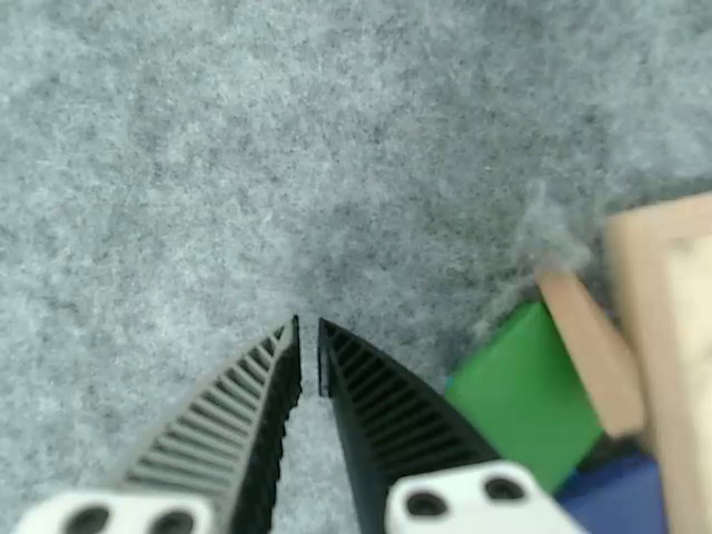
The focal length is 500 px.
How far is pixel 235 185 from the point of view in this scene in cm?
12.9

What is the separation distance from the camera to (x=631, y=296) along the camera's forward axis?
0.113 meters

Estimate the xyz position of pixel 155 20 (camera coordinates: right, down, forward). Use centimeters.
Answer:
(-4.7, -6.0, 12.7)

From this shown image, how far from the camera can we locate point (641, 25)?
0.128m

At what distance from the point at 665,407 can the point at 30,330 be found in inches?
5.97

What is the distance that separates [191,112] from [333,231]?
46 mm

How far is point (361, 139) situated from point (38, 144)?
80 mm

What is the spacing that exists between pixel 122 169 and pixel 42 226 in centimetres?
2.4

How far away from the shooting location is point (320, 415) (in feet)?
0.431

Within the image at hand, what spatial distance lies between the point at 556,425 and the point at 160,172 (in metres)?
0.112

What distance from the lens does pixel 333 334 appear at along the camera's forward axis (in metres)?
0.118

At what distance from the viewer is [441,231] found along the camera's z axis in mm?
129

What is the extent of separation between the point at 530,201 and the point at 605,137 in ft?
0.082

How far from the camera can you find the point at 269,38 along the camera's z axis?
128 mm

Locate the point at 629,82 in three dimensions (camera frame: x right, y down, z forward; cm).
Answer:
(7.2, -4.5, 12.8)

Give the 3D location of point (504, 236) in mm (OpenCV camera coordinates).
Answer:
(41, -7, 129)

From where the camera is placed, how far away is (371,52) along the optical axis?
0.128 meters

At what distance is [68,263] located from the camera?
0.128 meters
